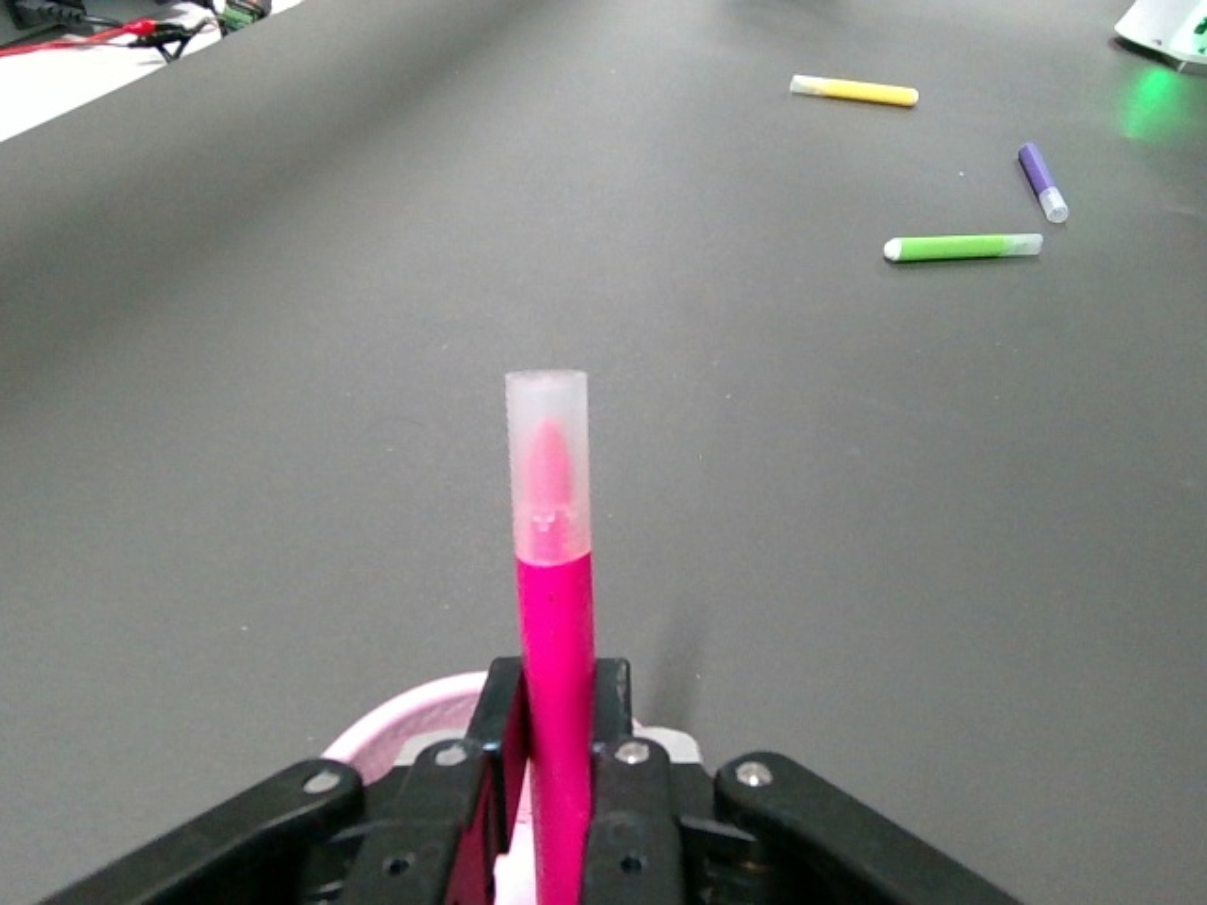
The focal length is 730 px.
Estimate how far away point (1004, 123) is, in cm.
73.7
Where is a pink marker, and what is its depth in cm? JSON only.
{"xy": [547, 400], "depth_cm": 13.2}
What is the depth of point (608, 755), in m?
0.12
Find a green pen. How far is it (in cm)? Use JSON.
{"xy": [1025, 244], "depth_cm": 54.0}
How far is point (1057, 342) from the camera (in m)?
0.47
